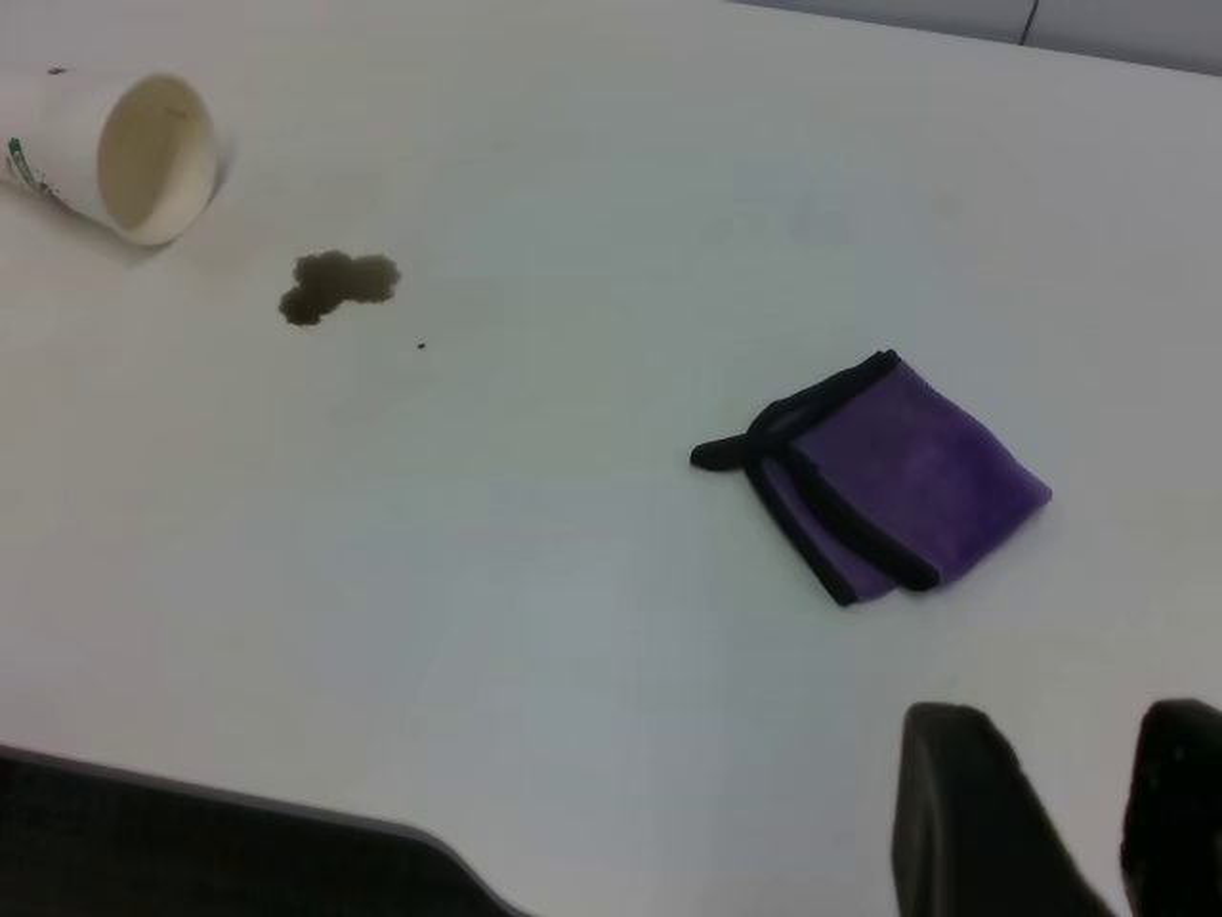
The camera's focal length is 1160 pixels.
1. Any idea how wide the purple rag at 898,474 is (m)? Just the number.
0.119
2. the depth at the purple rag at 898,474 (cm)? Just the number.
54.9
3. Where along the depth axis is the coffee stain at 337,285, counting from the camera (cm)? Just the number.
62.0
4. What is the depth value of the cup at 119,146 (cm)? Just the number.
60.5
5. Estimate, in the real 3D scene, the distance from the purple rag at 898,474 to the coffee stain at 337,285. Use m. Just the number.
0.307
